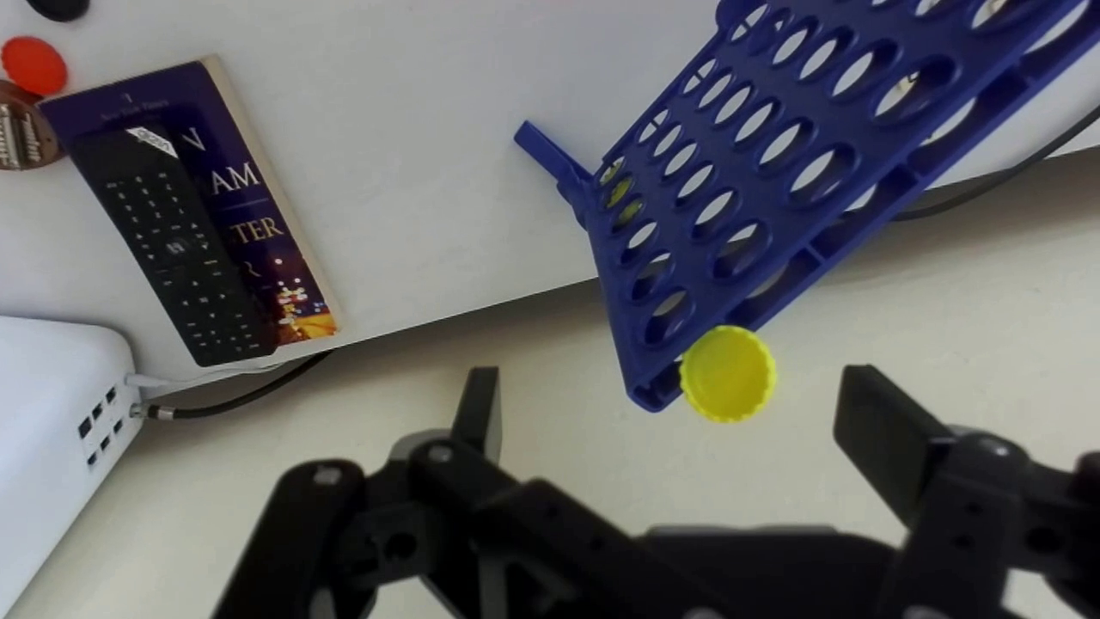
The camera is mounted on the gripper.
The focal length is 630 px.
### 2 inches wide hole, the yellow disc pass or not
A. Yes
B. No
A

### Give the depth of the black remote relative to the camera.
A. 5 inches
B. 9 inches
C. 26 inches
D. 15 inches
D

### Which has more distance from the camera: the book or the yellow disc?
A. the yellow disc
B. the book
B

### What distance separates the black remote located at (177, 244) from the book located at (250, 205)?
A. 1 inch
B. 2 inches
B

